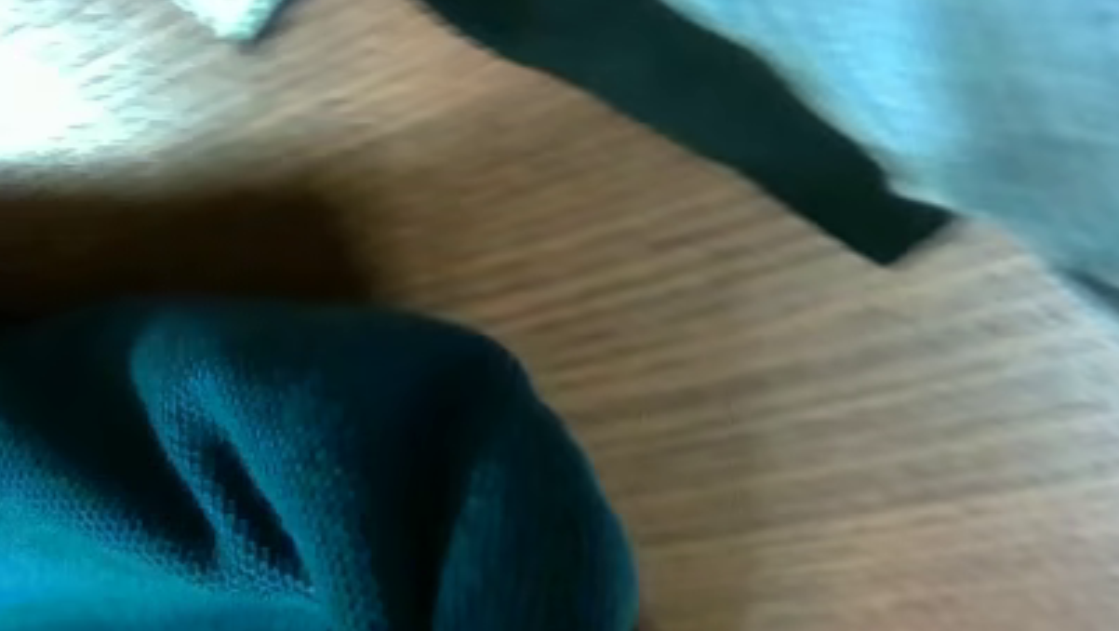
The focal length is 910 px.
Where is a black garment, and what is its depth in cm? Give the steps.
Pixel: (545, 4)
Endpoints: (627, 113), (680, 18)
Size in the image = √((680 − 627)² + (113 − 18)²) = 109 px
Actual size ≈ 1.3 cm
Depth = focal length × actual size ÷ size in the image = 910 × 1.3 ÷ 109 = 10.9 cm
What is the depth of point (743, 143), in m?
0.114
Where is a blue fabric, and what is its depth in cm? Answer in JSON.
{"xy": [129, 551], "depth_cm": 12.9}
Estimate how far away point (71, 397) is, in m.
0.132
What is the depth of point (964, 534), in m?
0.142
